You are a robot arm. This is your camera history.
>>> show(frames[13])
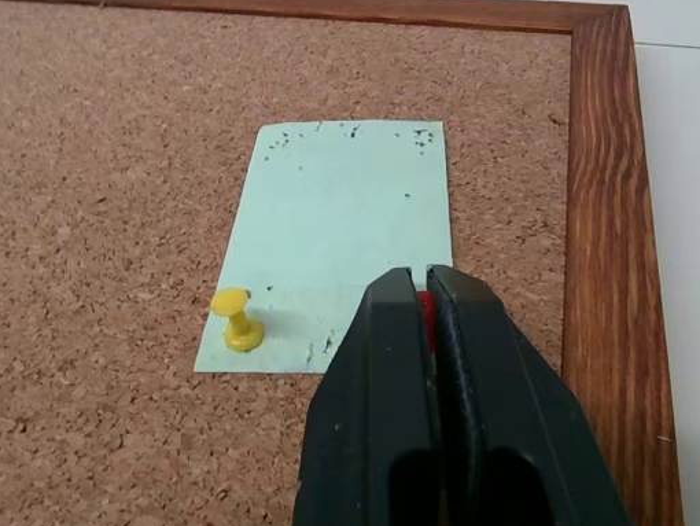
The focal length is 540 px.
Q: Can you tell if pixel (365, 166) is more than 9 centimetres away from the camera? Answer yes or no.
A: yes
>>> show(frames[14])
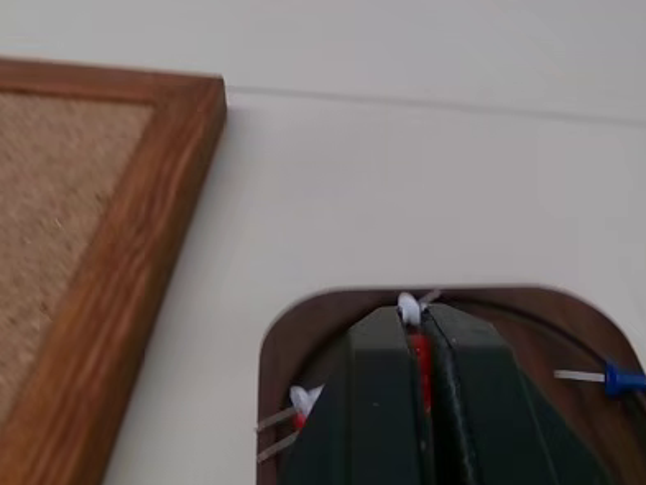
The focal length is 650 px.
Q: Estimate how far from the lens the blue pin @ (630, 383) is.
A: The depth is 15.4 centimetres.
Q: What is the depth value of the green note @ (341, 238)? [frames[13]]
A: I'd estimate 12.4 centimetres.
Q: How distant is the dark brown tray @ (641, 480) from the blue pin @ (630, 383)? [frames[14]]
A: Around 2.4 centimetres, point to point.
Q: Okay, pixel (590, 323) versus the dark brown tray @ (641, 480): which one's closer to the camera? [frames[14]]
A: Looks like the dark brown tray @ (641, 480).
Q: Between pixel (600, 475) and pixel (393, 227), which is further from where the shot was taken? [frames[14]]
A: Pixel (393, 227) is further.
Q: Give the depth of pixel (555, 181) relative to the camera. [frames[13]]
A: It's 13.0 centimetres away.
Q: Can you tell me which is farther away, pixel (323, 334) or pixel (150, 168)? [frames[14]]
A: I'd go with pixel (150, 168).
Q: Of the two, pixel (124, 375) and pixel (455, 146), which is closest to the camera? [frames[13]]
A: Pixel (124, 375) is the nearer one.
